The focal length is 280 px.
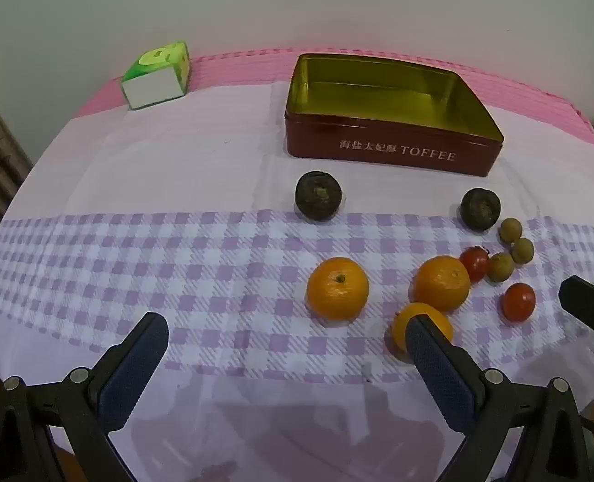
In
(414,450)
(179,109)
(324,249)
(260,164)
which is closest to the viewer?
(414,450)

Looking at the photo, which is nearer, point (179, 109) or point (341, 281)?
point (341, 281)

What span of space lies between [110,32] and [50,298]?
22.52 inches

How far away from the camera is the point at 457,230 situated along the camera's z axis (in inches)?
8.50

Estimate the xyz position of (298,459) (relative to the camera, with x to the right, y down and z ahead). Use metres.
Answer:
(0.003, 0.132, 0.133)

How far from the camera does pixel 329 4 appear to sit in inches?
14.69

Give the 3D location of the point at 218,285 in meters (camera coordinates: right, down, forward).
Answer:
(-0.058, 0.033, 0.201)

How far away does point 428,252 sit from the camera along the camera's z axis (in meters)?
0.206

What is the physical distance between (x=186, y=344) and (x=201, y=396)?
3.9 cm

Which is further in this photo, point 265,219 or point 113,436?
point 265,219

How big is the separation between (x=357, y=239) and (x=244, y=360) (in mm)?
122

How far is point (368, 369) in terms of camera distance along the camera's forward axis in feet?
0.535

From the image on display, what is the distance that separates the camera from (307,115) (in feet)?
0.747

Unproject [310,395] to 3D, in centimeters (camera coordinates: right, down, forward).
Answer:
(0.9, 9.6, 15.6)

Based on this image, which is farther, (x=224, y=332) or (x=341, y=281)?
(x=224, y=332)

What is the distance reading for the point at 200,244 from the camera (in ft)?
0.725

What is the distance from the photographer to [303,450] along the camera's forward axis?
0.136 m

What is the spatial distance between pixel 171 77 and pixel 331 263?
1.246 ft

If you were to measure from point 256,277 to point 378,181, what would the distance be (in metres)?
0.139

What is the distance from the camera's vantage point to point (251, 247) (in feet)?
0.712

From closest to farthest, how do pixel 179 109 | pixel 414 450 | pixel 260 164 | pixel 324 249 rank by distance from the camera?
pixel 414 450
pixel 324 249
pixel 260 164
pixel 179 109

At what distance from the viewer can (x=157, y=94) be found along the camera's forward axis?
0.360 metres

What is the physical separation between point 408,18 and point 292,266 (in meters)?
0.508
